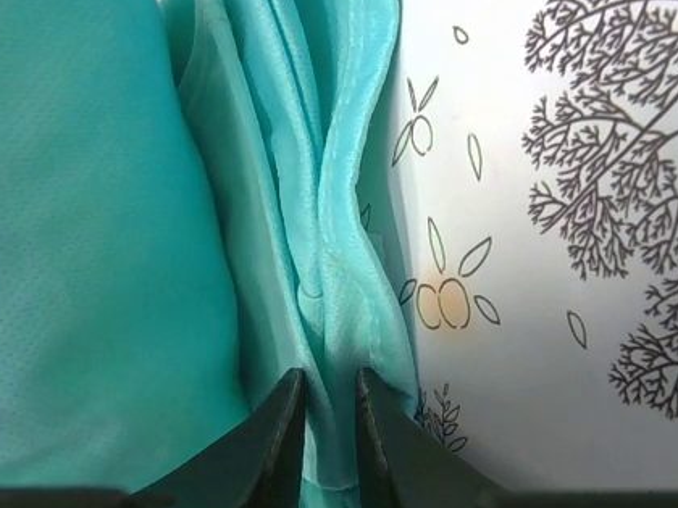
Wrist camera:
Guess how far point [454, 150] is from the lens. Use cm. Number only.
11.1

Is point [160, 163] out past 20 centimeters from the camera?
no

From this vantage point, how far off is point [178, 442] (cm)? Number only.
14.7

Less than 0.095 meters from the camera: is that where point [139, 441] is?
no

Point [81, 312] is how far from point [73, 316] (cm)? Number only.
0.2

